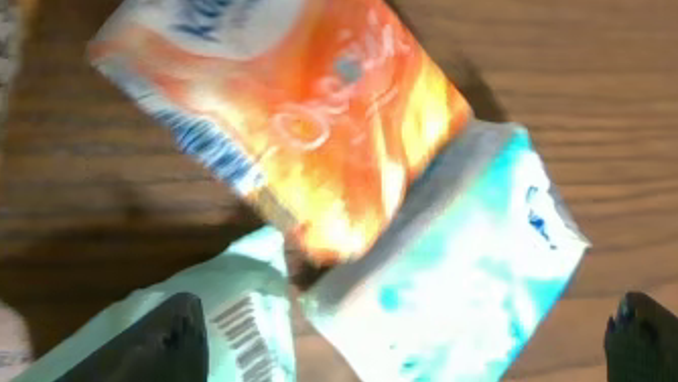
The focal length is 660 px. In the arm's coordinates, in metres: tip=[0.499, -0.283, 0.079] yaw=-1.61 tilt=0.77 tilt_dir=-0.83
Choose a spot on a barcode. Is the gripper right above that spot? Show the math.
Barcode: pixel (238, 324)
Spot straight below the gripper: (231, 257)
Gap right in the image ≈ -0.003 m
Gap up in the image ≈ -0.012 m
Image right, in the arm's axes = (cos(yaw), sin(yaw)) = (cos(-1.61), sin(-1.61)) = (-0.039, -0.999)
Image up, in the arm's axes = (-sin(yaw), cos(yaw)) = (0.999, -0.039)
Move = gap right × image right + gap up × image up = -0.003 × (-0.039, -0.999) + (-0.012) × (0.999, -0.039) = (-0.012, 0.003) m
New position = tip + move = (0.499, -0.283) + (-0.012, 0.003) = (0.487, -0.280) m
Length of the move = √((-0.012)² + 0.003²) = 0.012 m
Lined up (within 0.02 m)? 0.012 < 0.02, so yes
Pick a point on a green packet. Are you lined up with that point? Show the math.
Green packet: pixel (238, 283)
Spot straight below the gripper: (231, 257)
Gap right in the image ≈ 0.000 m
Gap up in the image ≈ -0.005 m
Image right, in the arm's axes = (cos(yaw), sin(yaw)) = (cos(-1.61), sin(-1.61)) = (-0.039, -0.999)
Image up, in the arm's axes = (-sin(yaw), cos(yaw)) = (0.999, -0.039)
Move = gap right × image right + gap up × image up = 0.000 × (-0.039, -0.999) + (-0.005) × (0.999, -0.039) = (-0.005, 0.000) m
New position = tip + move = (0.499, -0.283) + (-0.005, 0.000) = (0.494, -0.283) m
Length of the move = √((-0.005)² + 0.000²) = 0.005 m
Lined up (within 0.02 m)? 0.005 < 0.02, so yes
